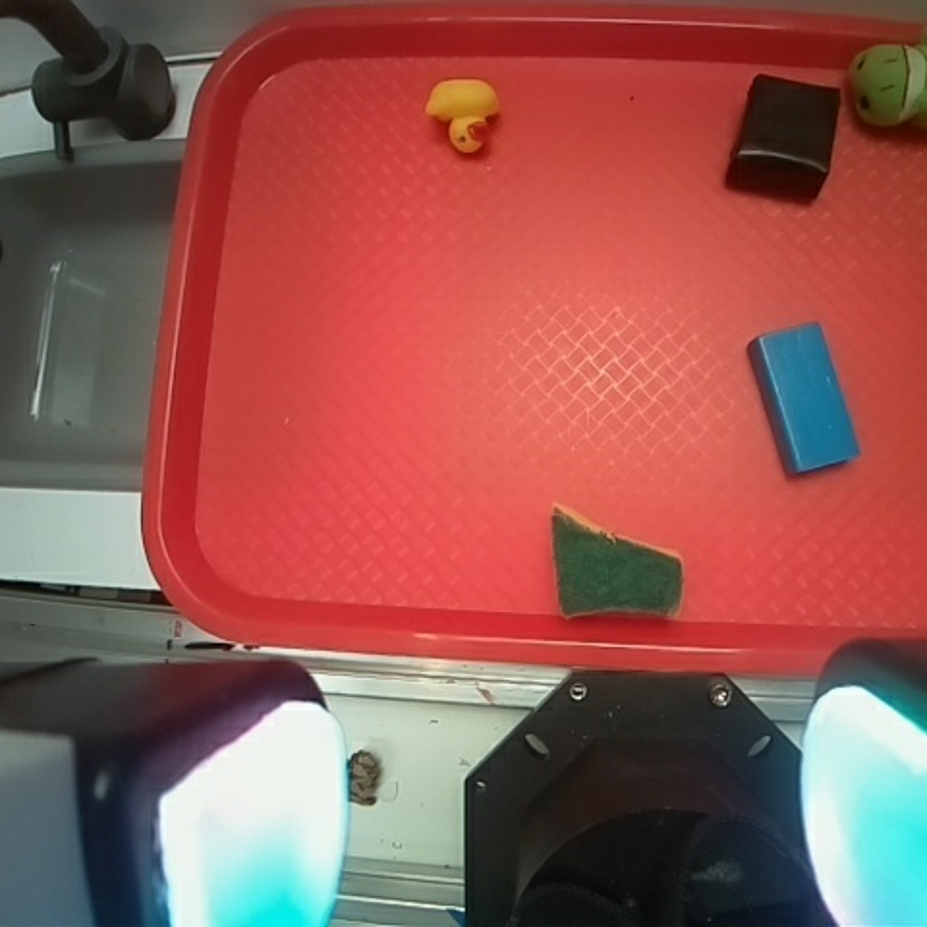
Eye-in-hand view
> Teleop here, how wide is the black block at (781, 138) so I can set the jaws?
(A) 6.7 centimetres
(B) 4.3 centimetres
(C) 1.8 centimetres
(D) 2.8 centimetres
(B) 4.3 centimetres
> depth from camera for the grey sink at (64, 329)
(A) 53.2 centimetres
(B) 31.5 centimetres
(B) 31.5 centimetres
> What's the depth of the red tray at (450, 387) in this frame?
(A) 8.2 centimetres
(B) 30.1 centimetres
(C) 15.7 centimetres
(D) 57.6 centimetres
(B) 30.1 centimetres
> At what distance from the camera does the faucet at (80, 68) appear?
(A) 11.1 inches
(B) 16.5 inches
(A) 11.1 inches
